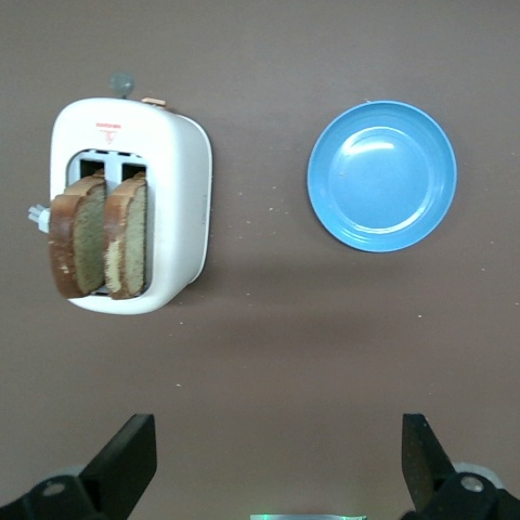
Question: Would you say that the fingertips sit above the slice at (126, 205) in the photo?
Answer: no

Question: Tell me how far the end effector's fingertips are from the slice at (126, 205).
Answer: 10.6 inches

